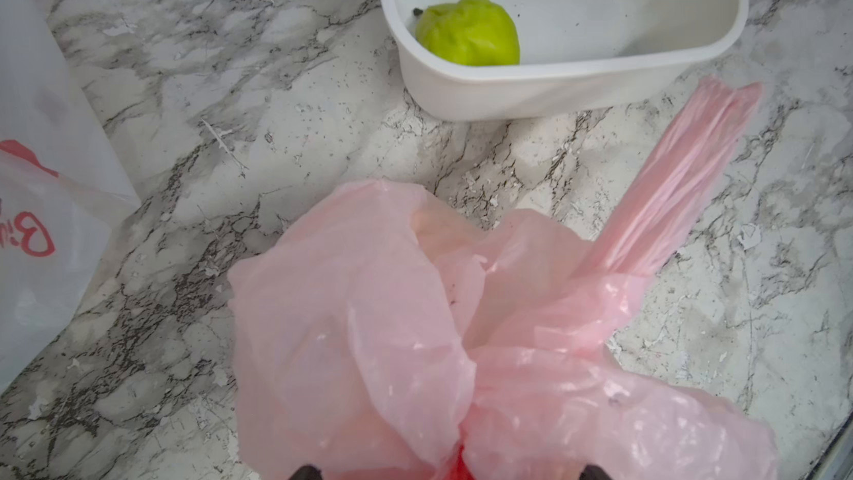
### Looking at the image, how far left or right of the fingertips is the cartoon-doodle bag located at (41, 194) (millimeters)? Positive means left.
+221

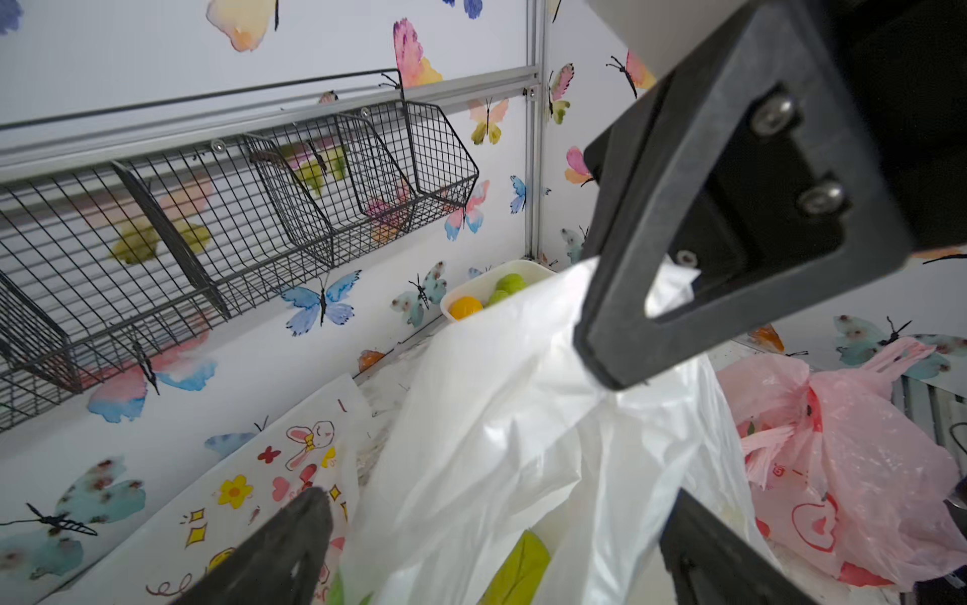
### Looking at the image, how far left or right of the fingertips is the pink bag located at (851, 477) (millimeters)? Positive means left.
-348

